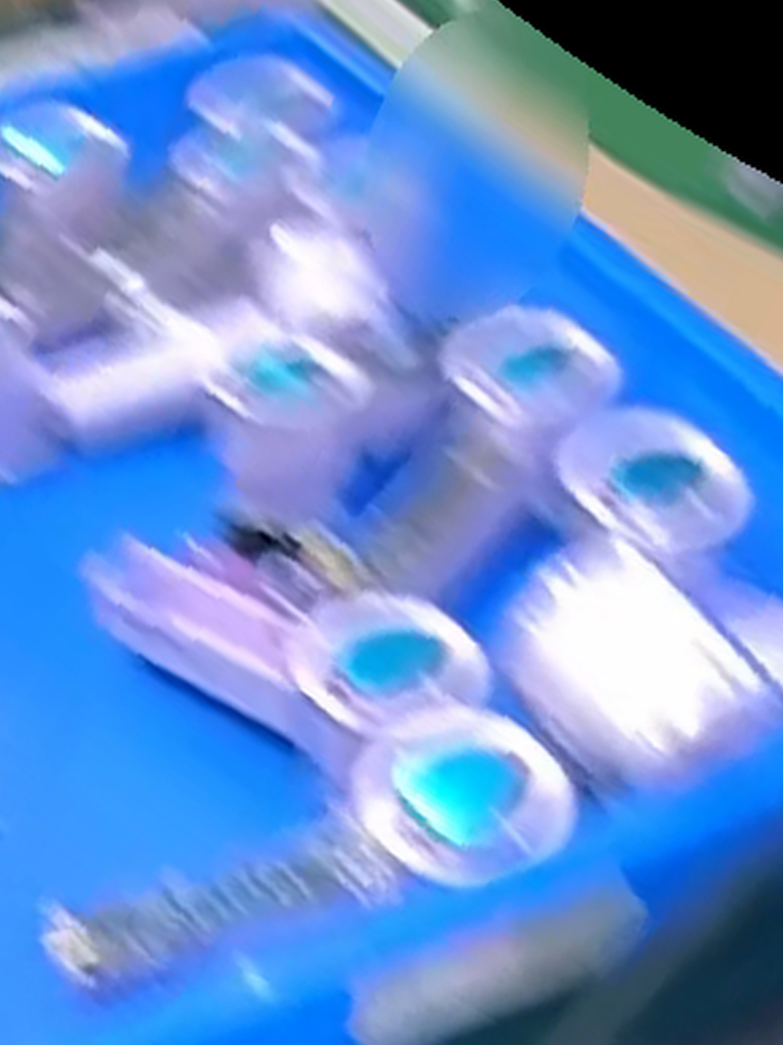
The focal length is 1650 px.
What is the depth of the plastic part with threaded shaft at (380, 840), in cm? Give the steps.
Edge pixels: (49, 959), (556, 757)
Physical span: about 15.2 cm
Span in pixels = sqrt((556 - 49)^2 + (959 - 757)^2) = 546 px
Depth = focal length * physical span / span in pixels = 1650 * 15.2 / 546 = 45.9 cm
